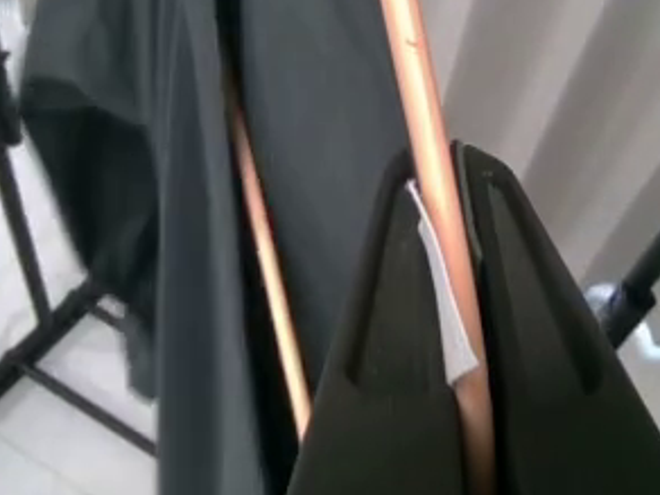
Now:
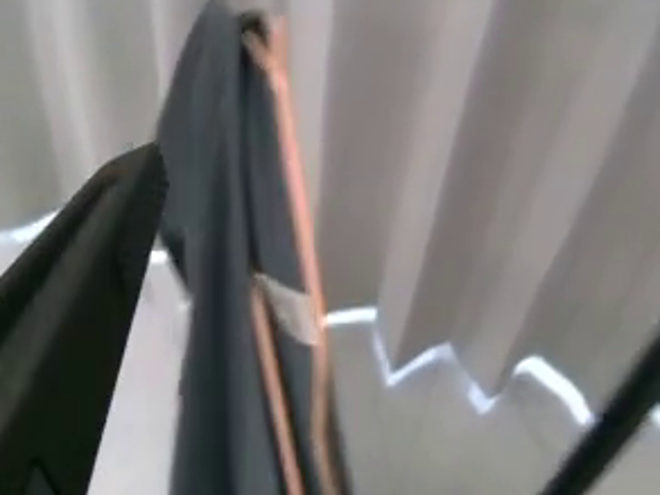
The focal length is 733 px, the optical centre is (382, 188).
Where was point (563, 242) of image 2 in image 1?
out of view
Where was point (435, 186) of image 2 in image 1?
[555, 95]
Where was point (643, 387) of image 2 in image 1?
out of view
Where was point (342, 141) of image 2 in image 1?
[478, 44]
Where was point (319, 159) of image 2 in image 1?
[454, 59]
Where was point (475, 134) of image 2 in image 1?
[602, 49]
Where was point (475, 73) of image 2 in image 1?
out of view
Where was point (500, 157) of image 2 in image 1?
[620, 74]
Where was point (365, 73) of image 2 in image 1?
out of view
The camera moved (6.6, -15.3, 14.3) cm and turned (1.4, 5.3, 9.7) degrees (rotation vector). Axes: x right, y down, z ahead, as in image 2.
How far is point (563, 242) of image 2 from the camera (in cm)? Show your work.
In image 1: out of view, so can't triangulate
Estimated depth ≈ 104.7 cm
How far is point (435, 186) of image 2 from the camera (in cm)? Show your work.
In image 1: (555, 95)
Lens distortion: small
Corrected for the turn = (555, 95) rotated by (-1.4, -5.3, -9.7) degrees = (468, 93)
Disparity in y = 93 - 186 = -93 px
Pixels from centre = 93 - 188 = -95 px
Depth = (focal length × move down - pixels from centre × move ahead) / disparity = (733 × (-15.3) - (-95) × 14.3) / (-93) = (-11214.9 - (-1358.5)) / (-93) = -9856.4 / (-93) = 106.0 cm
